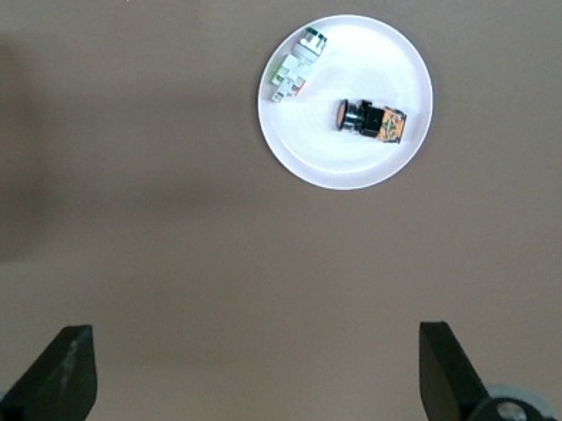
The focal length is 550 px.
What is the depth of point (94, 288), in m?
0.62
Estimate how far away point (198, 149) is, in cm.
60.2
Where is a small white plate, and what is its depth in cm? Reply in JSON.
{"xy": [370, 63], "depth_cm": 58.9}
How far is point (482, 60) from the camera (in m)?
0.59
